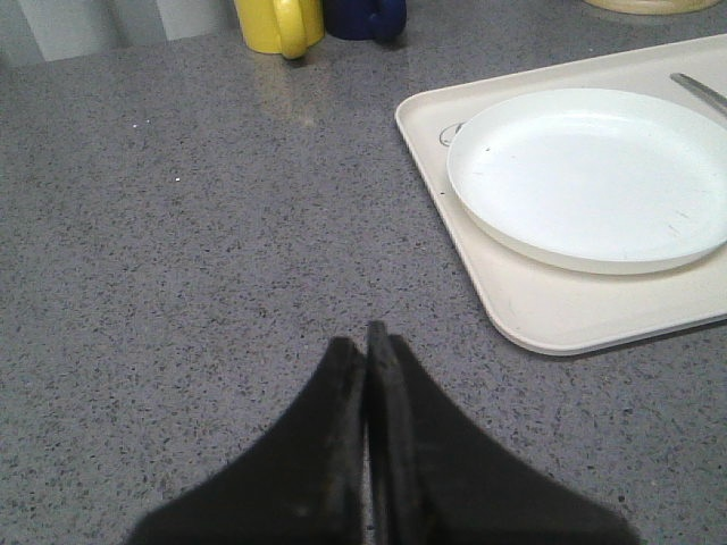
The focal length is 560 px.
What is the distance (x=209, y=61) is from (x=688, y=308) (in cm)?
48.8

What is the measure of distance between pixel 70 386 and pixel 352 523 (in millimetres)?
276

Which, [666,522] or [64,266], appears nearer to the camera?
[666,522]

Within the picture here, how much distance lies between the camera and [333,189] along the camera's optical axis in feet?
1.30

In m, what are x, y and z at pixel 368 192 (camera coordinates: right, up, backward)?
(0.003, 0.038, -0.390)

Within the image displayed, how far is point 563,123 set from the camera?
41.8 cm

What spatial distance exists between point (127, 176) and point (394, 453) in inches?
16.04

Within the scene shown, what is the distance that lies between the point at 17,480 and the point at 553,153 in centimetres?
36.8

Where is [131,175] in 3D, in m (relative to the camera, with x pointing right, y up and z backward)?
(-0.181, 0.056, -0.435)

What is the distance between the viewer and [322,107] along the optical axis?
0.48m

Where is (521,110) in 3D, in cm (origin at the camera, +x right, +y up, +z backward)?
(11.9, 10.3, -42.2)

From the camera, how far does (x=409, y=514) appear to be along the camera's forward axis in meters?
0.07

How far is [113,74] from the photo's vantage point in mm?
577

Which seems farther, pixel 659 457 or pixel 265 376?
pixel 265 376

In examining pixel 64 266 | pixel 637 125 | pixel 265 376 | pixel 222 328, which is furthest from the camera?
pixel 637 125

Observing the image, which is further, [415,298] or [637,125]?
[637,125]

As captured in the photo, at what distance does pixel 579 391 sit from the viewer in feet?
0.86

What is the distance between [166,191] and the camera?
41.5cm

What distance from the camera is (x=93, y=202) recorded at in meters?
0.41

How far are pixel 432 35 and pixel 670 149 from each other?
0.28 meters

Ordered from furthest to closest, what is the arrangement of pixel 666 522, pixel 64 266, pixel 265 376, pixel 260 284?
pixel 64 266 → pixel 260 284 → pixel 265 376 → pixel 666 522

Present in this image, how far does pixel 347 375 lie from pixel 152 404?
21.6cm

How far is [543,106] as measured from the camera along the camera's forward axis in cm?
42.4
